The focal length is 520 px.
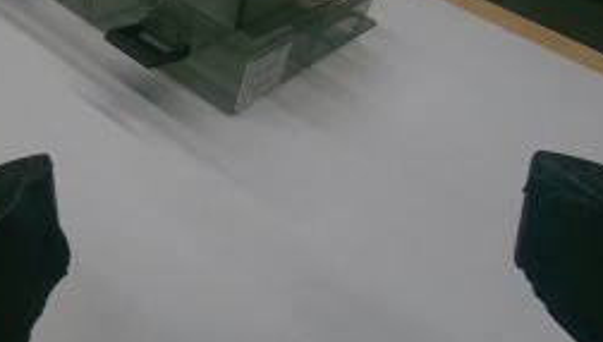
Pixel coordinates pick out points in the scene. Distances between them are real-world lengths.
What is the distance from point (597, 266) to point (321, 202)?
0.136 meters

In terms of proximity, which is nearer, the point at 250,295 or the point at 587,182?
the point at 587,182

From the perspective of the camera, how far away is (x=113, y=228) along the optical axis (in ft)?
0.573

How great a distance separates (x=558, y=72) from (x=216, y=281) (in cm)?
29.4

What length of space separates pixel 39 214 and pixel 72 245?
94 millimetres

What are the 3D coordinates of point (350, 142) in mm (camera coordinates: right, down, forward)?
(22, -14, 246)

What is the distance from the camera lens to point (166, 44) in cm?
21.6

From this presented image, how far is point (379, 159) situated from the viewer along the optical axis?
9.58 inches

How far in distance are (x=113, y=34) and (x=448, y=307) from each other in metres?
0.166

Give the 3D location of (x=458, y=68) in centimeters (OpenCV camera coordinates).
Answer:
(9.6, -6.4, 33.0)

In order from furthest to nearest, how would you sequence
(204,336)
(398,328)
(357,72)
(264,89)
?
1. (357,72)
2. (264,89)
3. (398,328)
4. (204,336)

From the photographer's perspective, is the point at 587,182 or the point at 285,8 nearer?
the point at 587,182

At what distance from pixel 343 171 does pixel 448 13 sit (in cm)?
21.7

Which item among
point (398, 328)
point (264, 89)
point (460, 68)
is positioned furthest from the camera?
point (460, 68)

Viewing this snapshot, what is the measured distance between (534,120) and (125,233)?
238 millimetres

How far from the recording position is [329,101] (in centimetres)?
26.4

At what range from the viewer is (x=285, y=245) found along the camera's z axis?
0.630 ft

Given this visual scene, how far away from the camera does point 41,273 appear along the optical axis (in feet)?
0.269

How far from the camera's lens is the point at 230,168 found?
0.692ft

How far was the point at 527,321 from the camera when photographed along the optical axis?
201 mm

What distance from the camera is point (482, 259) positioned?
0.710ft

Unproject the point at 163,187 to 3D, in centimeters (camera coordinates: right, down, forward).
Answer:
(-5.2, 0.6, 19.4)

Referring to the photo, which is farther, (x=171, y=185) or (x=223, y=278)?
(x=171, y=185)
